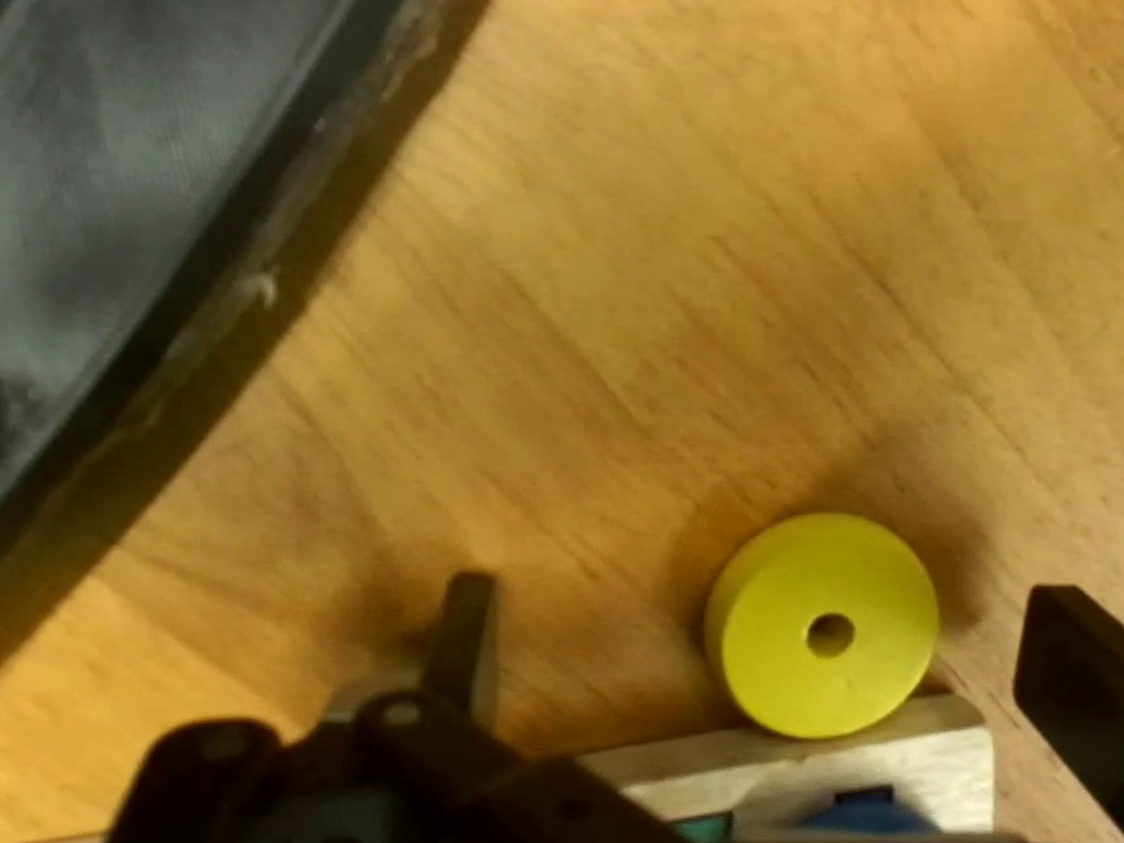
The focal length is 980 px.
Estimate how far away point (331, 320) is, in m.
0.14
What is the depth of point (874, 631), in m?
0.16
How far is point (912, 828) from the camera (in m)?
0.16
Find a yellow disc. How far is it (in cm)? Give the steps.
Pixel: (821, 607)
Edges: (726, 687), (919, 562)
Size in the image = sqrt((919 - 726)**2 + (687 - 562)**2) = 230 px
Physical size ~ 3.7 cm
Depth = focal length * physical size / size in the image = 980 * 3.7 / 230 = 15.8 cm
